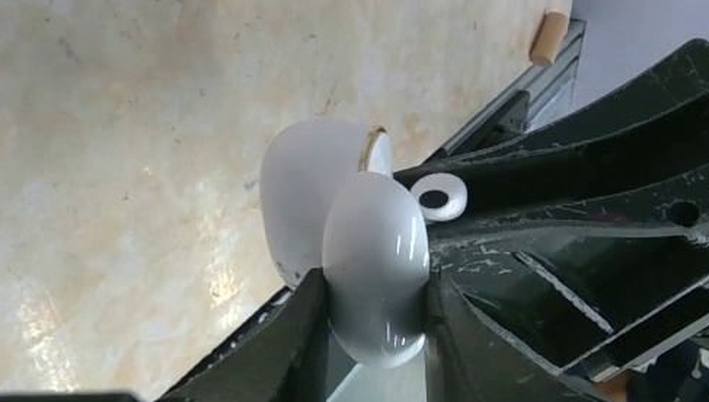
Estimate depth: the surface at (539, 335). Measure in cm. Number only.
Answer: 19.6
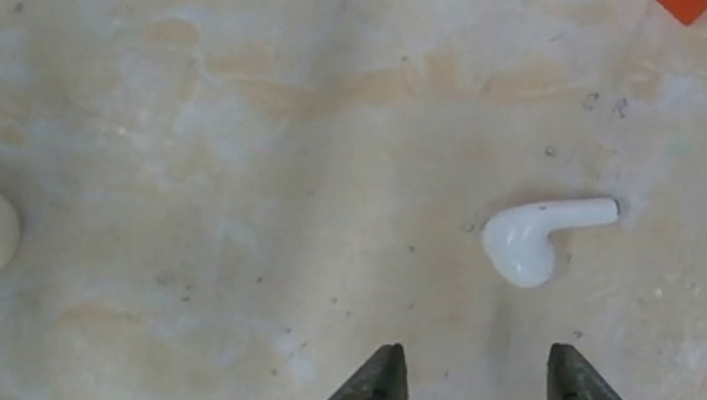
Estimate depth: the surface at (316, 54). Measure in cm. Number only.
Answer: 18.8
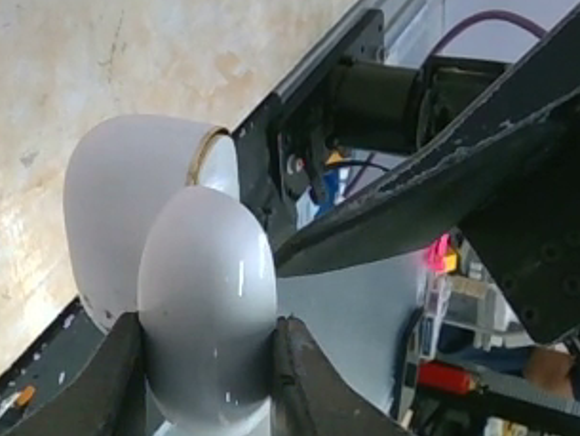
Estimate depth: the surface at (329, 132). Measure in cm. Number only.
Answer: 59.3
